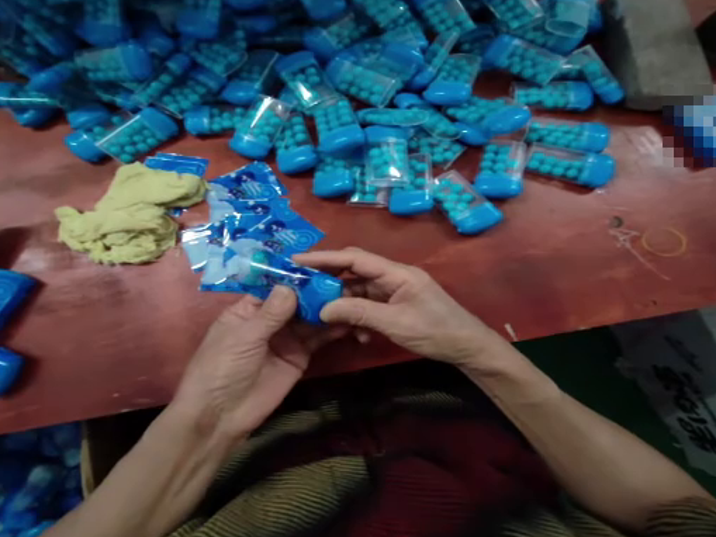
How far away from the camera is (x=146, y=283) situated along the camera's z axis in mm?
355

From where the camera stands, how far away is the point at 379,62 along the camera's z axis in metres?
0.363

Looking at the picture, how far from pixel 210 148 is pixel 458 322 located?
0.292 metres

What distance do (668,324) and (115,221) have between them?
37.40 inches

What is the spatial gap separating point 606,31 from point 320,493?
0.549 metres

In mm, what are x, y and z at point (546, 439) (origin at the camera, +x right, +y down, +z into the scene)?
(111, 133, 291)

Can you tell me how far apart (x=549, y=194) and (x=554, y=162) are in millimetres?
37

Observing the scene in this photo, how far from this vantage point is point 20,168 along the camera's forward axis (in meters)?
0.378

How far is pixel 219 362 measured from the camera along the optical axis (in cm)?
24.3

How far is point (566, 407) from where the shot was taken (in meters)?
0.281

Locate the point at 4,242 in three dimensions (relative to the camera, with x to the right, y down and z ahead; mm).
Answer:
(-305, -31, 361)

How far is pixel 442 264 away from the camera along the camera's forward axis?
36.7 cm

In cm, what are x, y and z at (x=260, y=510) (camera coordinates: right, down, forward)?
(-5.5, 17.6, 26.5)

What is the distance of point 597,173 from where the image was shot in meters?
0.377

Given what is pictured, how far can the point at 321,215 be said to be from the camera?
374mm

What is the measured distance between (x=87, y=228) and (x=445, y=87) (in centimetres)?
34.5

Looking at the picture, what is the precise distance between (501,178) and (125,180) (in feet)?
1.056

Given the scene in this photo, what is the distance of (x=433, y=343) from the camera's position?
259mm
